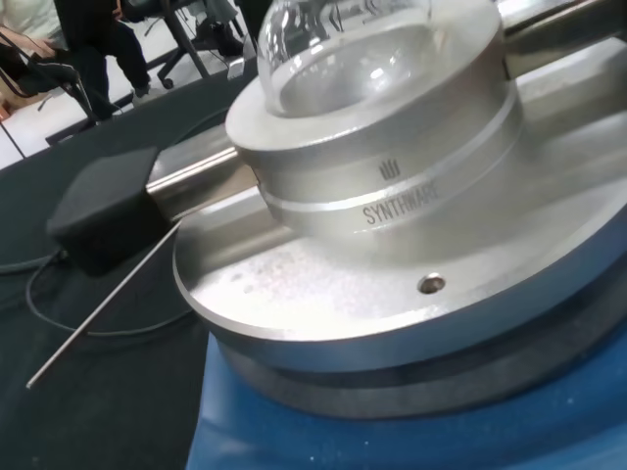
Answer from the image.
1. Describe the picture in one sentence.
A tilted close-up shows a round metal block marked SYNTHWARE holding a piece of clear glassware on a blue base, with people sitting in the background.
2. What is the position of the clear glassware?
Seated in the metal block
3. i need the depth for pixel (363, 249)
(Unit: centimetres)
About 14.1 cm
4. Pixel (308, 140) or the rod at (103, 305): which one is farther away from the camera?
The rod at (103, 305)
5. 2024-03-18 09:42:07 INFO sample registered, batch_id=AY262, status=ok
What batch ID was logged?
The logged batch ID is AY262.
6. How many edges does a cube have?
A cube has 12 edges.
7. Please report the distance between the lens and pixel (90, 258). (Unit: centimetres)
About 16.6 cm
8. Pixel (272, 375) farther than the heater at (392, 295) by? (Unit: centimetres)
About 2.8 cm
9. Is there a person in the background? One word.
Yes
